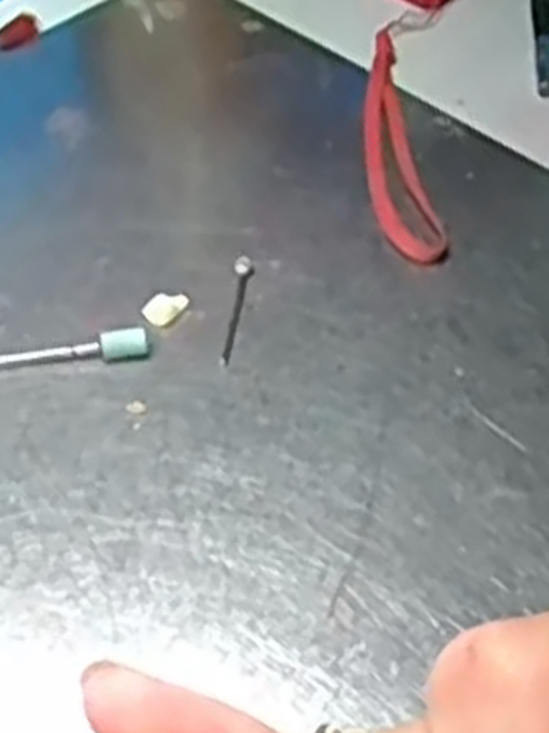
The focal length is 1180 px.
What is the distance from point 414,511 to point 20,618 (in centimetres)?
9.7

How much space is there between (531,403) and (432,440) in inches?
1.19

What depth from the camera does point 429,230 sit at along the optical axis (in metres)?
0.356

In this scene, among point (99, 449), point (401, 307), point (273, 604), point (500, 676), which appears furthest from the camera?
point (401, 307)

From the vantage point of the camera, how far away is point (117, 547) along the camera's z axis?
27.5cm

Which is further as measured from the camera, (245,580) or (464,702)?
(245,580)

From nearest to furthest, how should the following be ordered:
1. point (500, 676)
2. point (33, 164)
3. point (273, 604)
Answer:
point (500, 676) < point (273, 604) < point (33, 164)

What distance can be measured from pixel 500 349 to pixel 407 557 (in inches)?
2.99

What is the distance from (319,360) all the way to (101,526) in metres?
0.079

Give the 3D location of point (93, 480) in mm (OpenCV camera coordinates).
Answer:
(-44, 28, 289)

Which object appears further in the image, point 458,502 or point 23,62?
point 23,62

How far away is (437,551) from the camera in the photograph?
27.7 cm

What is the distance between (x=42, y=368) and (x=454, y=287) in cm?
11.7

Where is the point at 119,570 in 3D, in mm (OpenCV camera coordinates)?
(-36, 47, 270)

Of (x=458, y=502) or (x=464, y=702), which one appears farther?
(x=458, y=502)

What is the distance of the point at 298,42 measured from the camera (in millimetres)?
430

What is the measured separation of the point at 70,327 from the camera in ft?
1.067

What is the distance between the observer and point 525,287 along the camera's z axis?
13.49 inches

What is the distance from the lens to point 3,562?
0.272 metres

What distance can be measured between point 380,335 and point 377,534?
0.067 m

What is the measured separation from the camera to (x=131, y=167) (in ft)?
1.251

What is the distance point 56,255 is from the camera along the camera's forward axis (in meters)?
0.348

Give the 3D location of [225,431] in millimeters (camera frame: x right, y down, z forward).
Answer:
(-12, 17, 302)
